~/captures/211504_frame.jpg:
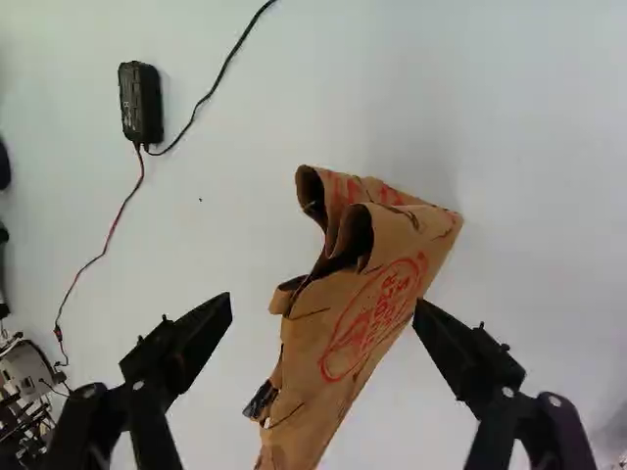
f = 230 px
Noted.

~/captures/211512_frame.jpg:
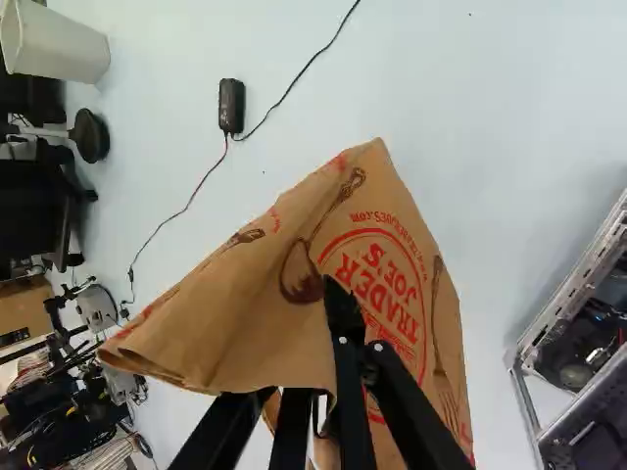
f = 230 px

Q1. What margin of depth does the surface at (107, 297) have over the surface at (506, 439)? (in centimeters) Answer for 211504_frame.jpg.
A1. 83.2 cm

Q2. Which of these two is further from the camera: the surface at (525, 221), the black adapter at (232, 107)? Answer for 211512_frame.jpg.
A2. the black adapter at (232, 107)

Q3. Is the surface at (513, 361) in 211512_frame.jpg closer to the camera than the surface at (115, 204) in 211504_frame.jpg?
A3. yes

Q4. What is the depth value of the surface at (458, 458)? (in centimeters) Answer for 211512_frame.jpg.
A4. 7.8 cm

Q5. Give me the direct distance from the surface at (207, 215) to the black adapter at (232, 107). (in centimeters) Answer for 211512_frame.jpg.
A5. 49.7 cm

